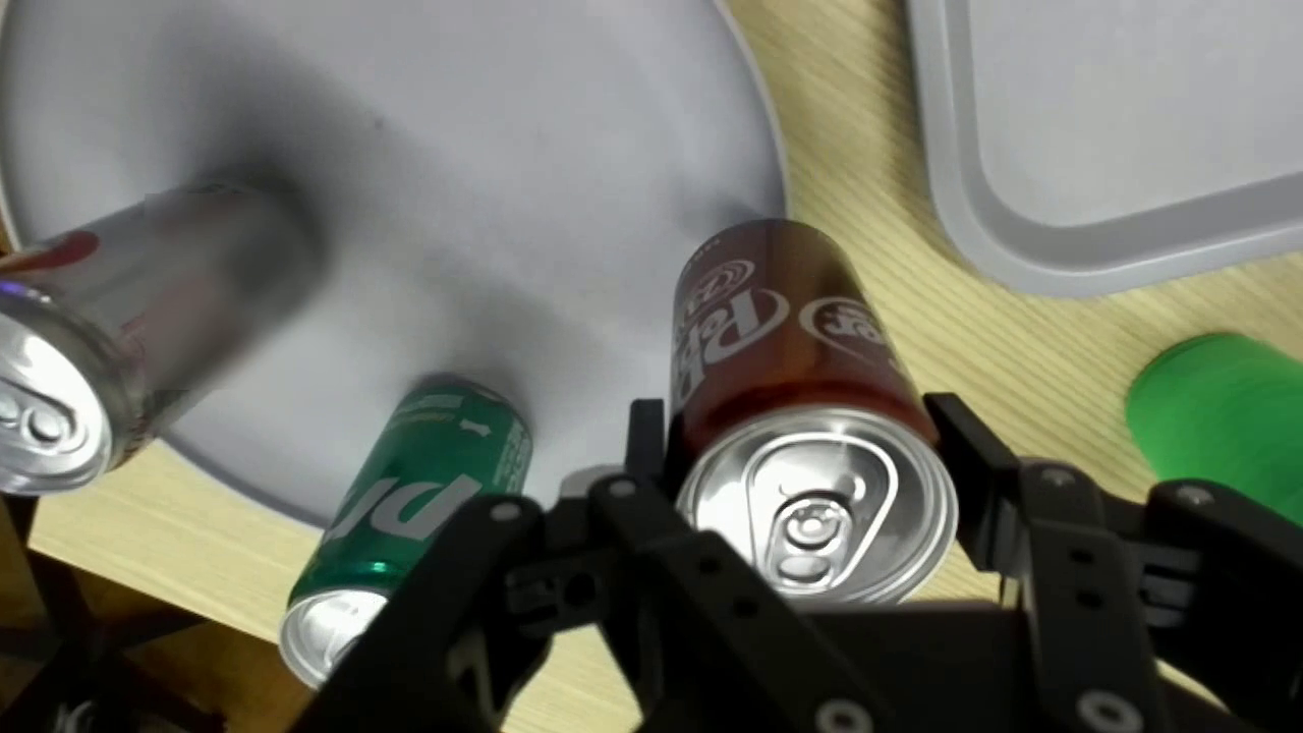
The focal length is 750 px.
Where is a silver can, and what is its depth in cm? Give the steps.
Location: (174, 295)
Endpoints: (102, 219), (181, 413)
Apparent span = sqrt((181 - 102)^2 + (413 - 219)^2) = 209 px
Real span ≈ 5.4 cm
Distance from the camera = focal length * real span / apparent span = 750 * 5.4 / 209 = 19.4 cm
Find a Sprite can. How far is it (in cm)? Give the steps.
Location: (439, 458)
Endpoints: (284, 617), (507, 401)
Apparent span = sqrt((507 - 284)^2 + (617 - 401)^2) = 310 px
Real span ≈ 10.7 cm
Distance from the camera = focal length * real span / apparent span = 750 * 10.7 / 310 = 25.9 cm
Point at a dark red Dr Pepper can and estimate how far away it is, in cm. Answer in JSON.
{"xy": [775, 315], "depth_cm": 16.1}
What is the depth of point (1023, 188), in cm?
24.9
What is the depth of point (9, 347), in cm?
17.1
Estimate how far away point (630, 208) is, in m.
0.254
